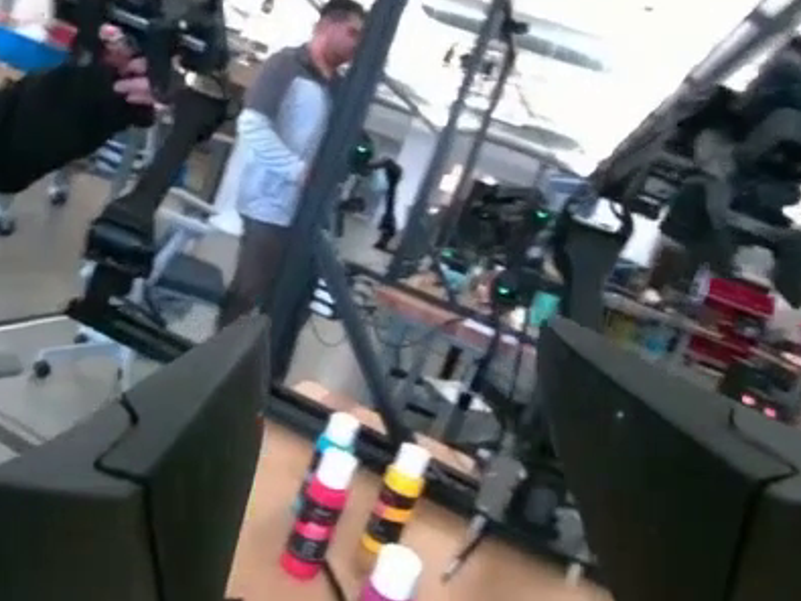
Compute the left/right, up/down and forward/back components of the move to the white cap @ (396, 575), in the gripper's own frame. Right 17 millimetres, down 283 millimetres, forward 208 millimetres.
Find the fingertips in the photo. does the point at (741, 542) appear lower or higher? Lower.
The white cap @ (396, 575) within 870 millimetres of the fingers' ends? Yes.
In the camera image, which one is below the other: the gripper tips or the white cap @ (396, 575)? The white cap @ (396, 575).
